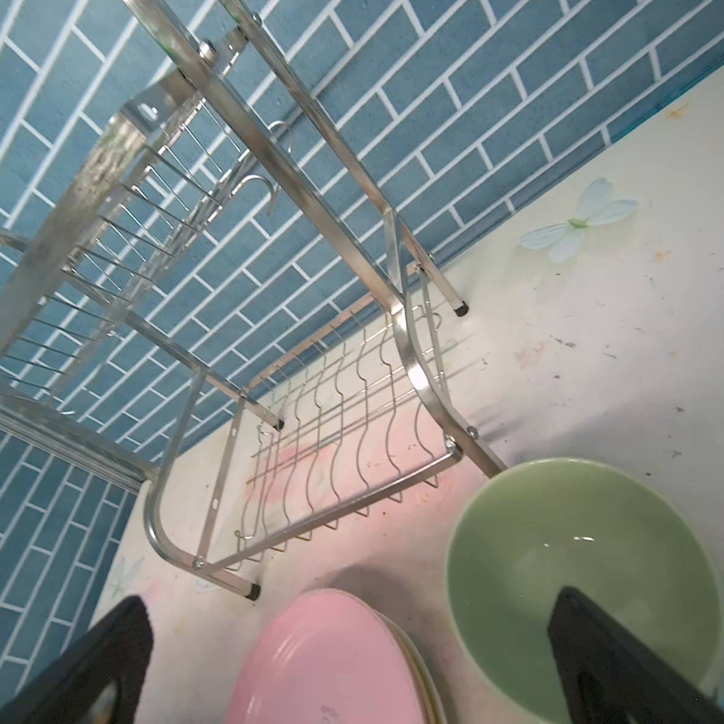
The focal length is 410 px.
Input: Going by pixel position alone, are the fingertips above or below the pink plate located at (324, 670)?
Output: above
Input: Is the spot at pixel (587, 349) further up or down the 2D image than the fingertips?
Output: up
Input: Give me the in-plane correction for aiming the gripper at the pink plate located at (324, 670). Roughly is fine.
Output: 1 inch left, 10 inches down
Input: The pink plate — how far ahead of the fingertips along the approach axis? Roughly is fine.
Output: 5 inches
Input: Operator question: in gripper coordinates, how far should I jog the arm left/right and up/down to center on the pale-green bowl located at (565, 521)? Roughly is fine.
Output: 5 inches right, 3 inches down
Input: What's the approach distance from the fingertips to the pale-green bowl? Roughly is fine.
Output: 4 inches
